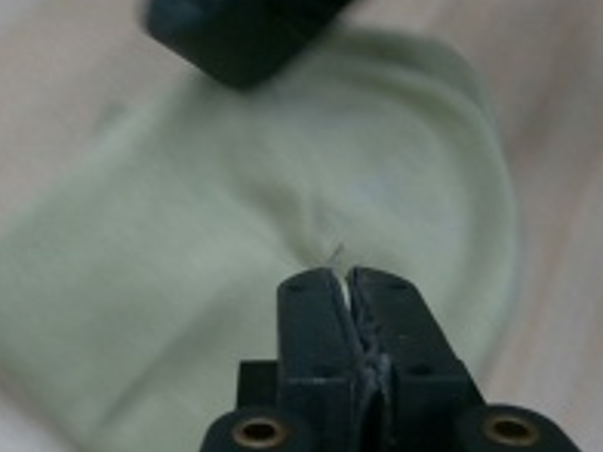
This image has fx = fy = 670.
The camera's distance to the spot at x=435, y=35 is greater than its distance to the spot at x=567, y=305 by 4.0 centimeters.
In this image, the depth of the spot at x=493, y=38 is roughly 19.3 centimeters.
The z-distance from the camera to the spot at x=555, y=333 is 14.5 centimeters.
